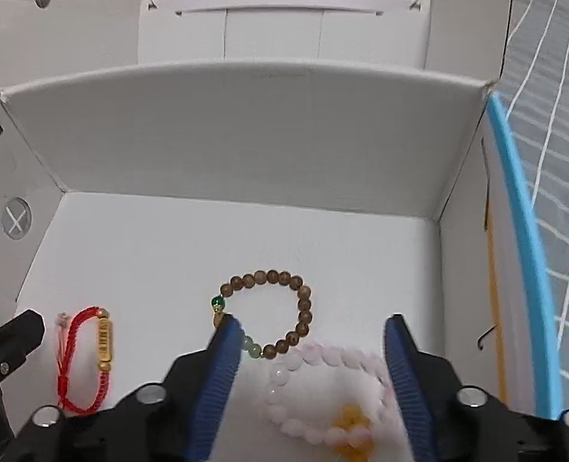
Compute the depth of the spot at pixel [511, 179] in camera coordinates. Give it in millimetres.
128
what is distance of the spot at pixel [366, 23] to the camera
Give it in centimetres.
34.7
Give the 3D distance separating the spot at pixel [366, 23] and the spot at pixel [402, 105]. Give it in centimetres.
23.4
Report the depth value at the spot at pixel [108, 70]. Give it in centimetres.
18.9
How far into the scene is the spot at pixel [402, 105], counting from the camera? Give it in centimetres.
17.7
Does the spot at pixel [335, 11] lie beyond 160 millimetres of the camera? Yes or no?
yes
